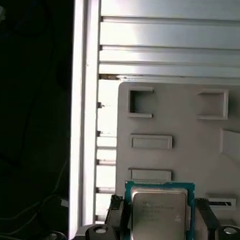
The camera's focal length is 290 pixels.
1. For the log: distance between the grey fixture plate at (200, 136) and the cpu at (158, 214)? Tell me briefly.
Somewhere around 0.25 meters.
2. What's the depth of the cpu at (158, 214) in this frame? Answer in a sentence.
The depth is 0.15 meters.
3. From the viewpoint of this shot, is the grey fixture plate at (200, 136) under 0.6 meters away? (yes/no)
Yes
